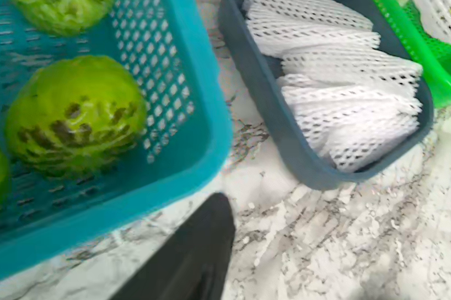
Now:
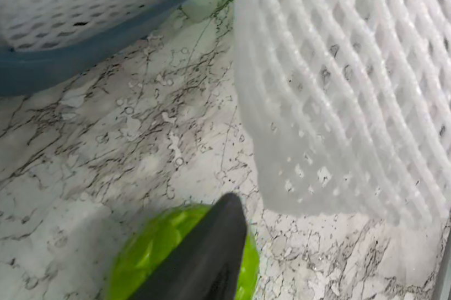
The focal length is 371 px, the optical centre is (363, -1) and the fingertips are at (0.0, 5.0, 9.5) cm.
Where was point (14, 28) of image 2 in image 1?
[336, 151]
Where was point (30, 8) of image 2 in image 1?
[345, 139]
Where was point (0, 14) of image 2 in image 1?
[331, 141]
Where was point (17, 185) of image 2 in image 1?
[319, 254]
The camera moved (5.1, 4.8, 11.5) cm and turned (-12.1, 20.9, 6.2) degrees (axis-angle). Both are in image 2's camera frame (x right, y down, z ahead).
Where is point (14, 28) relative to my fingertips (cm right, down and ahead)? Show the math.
Match in image 1: (336, 151)
Lens distortion: small
Without the rotation = (336, 151) rotated by (12.1, -20.9, -6.2) degrees = (210, 84)
Shift in x = 210 − 14 = 196 px
Pixels from centre = 210 − 363 = -153 px
Depth = (focal length × move right − pixels from centre × move ahead) ÷ shift = (371 × 5.1 − (-153) × 11.5) ÷ 196 = (1892.1 − (-1759.5)) ÷ 196 = 3651.6 ÷ 196 = 18.6 cm
Right of the camera ≈ -17.6 cm
Down from the camera ≈ 1.3 cm
From the fingertips = (right, down, depth) − fingertips = (-17.6, 1.3, 18.6) − (0.0, 5.0, 9.5) = (-17.6, -3.7, 9.1) cm
Between the fingers? no
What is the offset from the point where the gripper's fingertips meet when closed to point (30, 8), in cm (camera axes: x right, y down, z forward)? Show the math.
Match in image 1: (345, 139)
Lens distortion: small
Without the rotation = (345, 139) rotated by (12.1, -20.9, -6.2) degrees = (218, 70)
Shift in x = 218 − 30 = 188 px
Pixels from centre = 218 − 363 = -145 px
Depth = (focal length × move right − pixels from centre × move ahead) ÷ shift = (371 × 5.1 − (-145) × 11.5) ÷ 188 = (1892.1 − (-1667.5)) ÷ 188 = 3559.6 ÷ 188 = 18.9 cm
Right of the camera = (x − centre x) × depth ÷ focal length = (30 − 363) × 18.9 ÷ 371 = -17.0 cm
Down from the camera = (y − centre y) × depth ÷ focal length = (8 − (-1)) × 18.9 ÷ 371 = 0.5 cm
From the fingertips = (right, down, depth) − fingertips = (-17.0, 0.5, 18.9) − (0.0, 5.0, 9.5) = (-17.0, -4.5, 9.4) cm
Between the fingers? no
